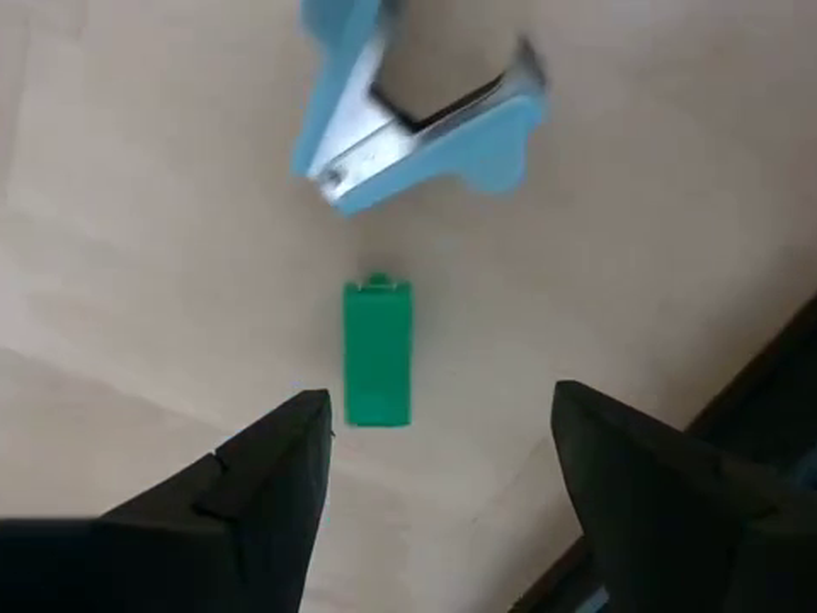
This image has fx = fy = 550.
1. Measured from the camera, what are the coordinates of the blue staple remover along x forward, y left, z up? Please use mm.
116, 3, 33
